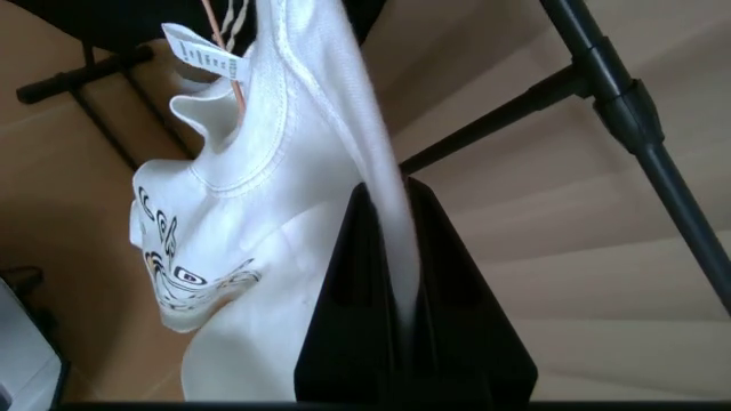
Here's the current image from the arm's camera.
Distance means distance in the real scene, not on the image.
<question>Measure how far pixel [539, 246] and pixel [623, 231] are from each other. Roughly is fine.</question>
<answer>17 cm</answer>
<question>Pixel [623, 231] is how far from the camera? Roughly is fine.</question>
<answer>63 cm</answer>
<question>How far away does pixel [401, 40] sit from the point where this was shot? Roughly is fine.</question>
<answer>71 cm</answer>
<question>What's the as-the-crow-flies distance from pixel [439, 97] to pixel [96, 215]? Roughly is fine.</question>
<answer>98 cm</answer>
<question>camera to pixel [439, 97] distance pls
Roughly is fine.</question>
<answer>73 cm</answer>
